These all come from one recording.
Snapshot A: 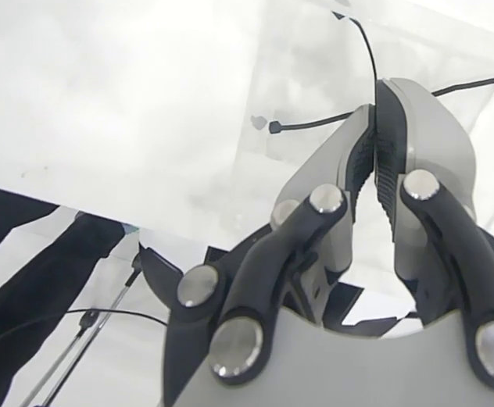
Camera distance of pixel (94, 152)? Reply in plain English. The depth of pixel (94, 152) is 198 millimeters.
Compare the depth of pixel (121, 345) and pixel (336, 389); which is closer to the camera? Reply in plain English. Between pixel (336, 389) and pixel (121, 345), the nearer to the camera turns out to be pixel (336, 389).
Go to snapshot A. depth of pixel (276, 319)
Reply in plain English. The depth of pixel (276, 319) is 75 millimeters.
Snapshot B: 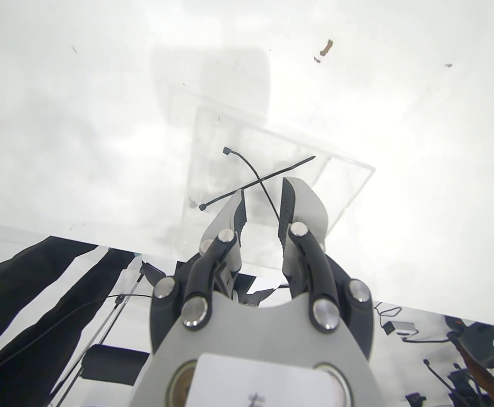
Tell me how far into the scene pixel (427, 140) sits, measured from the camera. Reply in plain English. The range from the camera to pixel (427, 140) is 126 millimeters.
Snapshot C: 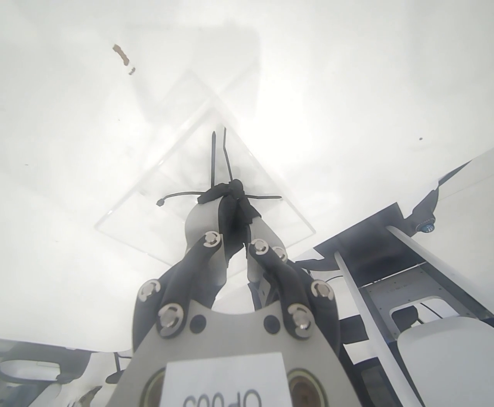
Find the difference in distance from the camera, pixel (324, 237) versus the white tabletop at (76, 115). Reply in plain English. Along the optical axis, pixel (324, 237) is offset behind the white tabletop at (76, 115) by 76 millimeters.
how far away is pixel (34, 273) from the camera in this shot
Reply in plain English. Pixel (34, 273) lies at roughly 184 millimeters from the camera.
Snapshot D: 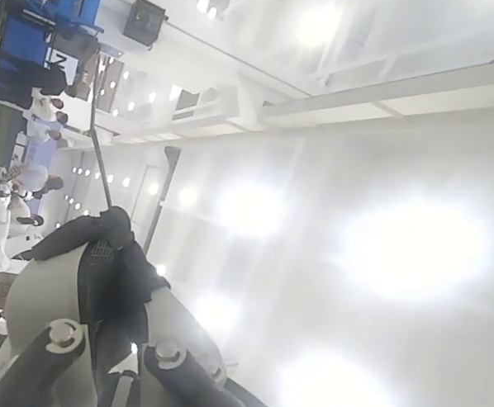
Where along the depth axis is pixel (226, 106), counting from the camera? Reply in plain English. Pixel (226, 106) lies at roughly 6275 millimeters from the camera.
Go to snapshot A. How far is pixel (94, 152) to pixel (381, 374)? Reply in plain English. The real-world distance between pixel (94, 152) and pixel (381, 374) is approximately 171 millimeters.
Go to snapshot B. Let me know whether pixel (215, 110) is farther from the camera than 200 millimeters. No.
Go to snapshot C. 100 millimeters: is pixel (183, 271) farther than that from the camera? No.
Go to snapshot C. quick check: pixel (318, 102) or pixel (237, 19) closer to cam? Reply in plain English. Pixel (318, 102) and pixel (237, 19) differ in depth, and the closer of them is pixel (237, 19).
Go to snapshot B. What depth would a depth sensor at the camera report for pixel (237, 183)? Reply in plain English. The depth of pixel (237, 183) is 138 millimeters.
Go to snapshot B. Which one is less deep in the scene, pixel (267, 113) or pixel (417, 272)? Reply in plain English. Comparing pixel (267, 113) with pixel (417, 272), the nearer to the camera is pixel (267, 113).
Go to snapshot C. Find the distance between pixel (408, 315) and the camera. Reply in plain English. The image puts pixel (408, 315) at a depth of 500 millimeters.
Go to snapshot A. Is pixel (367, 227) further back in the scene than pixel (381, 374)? Yes.
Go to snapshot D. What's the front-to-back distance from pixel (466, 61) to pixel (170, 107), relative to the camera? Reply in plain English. Pixel (170, 107) sits deeper in the scene than pixel (466, 61), by 2498 millimeters.
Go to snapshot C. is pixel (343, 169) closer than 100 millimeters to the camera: No.
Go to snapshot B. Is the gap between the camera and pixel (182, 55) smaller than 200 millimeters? Yes.
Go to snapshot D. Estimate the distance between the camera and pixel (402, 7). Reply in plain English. The camera is separated from pixel (402, 7) by 5124 millimeters.
